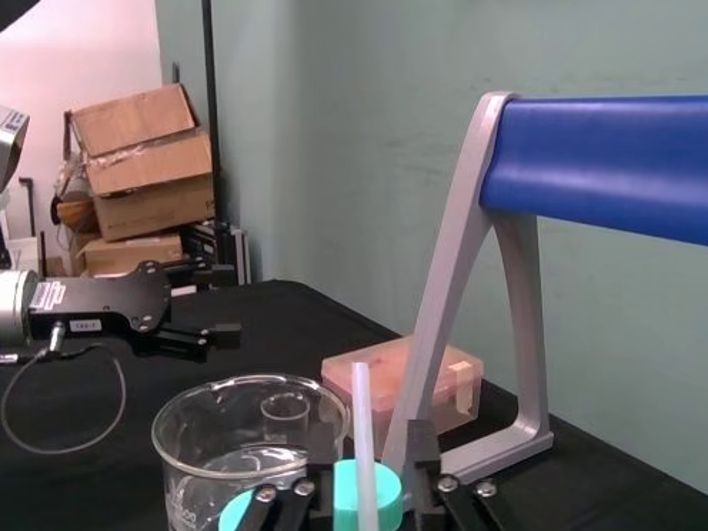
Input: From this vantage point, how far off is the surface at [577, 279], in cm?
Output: 78.3 centimetres
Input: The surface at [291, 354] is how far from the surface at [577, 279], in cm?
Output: 41.6 centimetres
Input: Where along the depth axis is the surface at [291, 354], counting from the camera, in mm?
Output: 625 millimetres
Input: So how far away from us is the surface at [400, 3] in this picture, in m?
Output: 0.999 metres
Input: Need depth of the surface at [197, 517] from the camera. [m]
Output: 0.241 metres
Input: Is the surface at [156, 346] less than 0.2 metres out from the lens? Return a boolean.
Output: False
